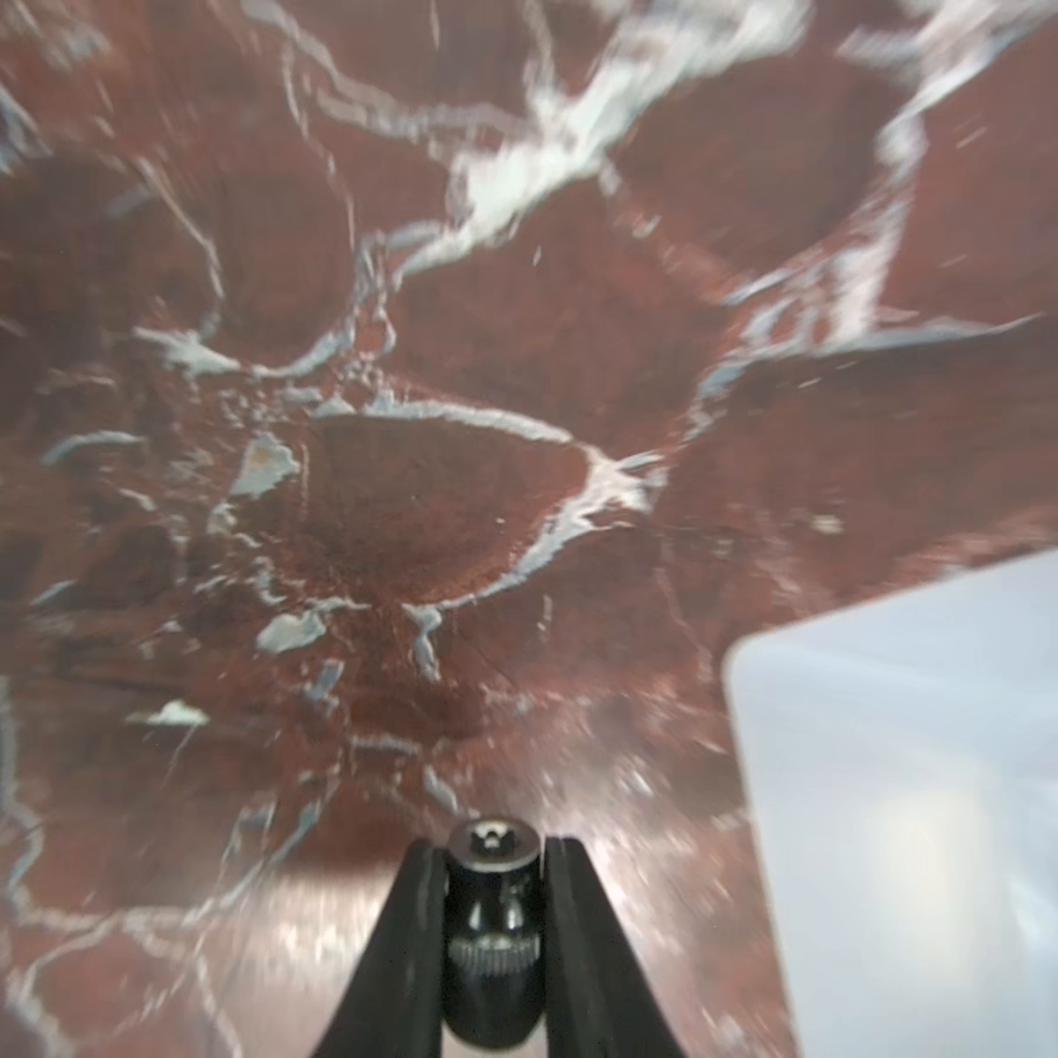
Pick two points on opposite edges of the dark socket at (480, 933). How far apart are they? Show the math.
True size ≈ 1.2 cm
Edge pixels: (445, 933), (543, 934)
Apparent size = √((543 - 445)² + (934 - 933)²) = 98 px
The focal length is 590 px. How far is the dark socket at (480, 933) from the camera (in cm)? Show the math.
Depth = focal length × true size / apparent size = 590 × 1.2 / 98 = 7.2 cm
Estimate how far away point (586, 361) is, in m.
0.130
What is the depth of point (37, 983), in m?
0.114
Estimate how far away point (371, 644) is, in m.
0.123
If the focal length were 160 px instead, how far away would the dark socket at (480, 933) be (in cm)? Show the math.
Depth = focal length × true size / apparent size = 160 × 1.2 / 98 = 2.0 cm
